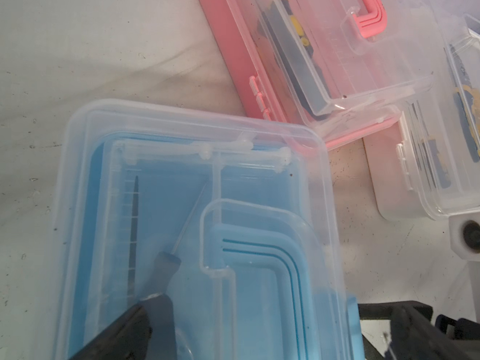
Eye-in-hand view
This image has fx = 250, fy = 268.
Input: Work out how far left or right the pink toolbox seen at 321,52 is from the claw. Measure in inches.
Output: right 1.6 inches
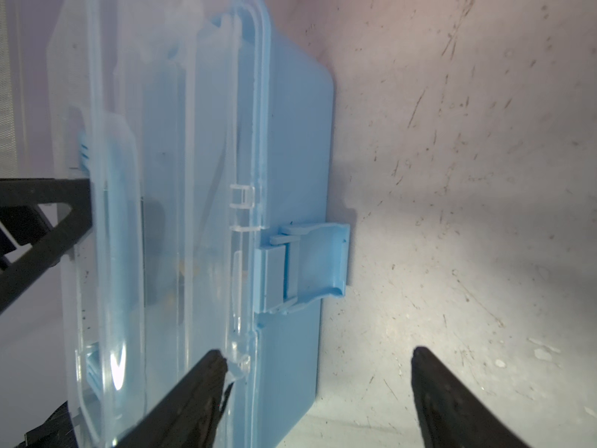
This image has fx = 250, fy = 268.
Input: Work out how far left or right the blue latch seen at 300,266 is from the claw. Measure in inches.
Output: left 0.4 inches
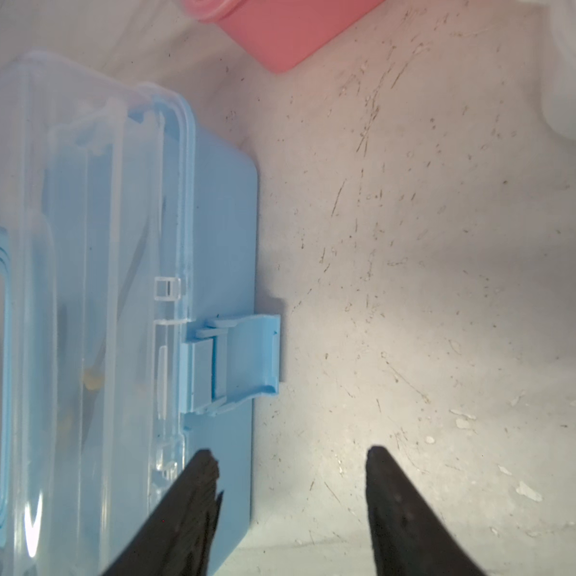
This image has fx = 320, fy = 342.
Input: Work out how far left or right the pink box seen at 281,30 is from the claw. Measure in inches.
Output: left 0.2 inches
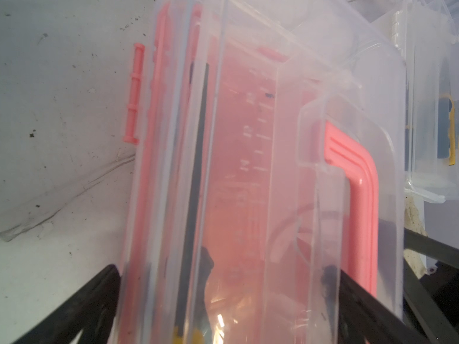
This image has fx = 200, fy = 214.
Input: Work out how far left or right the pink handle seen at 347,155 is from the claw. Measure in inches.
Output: right 2.0 inches
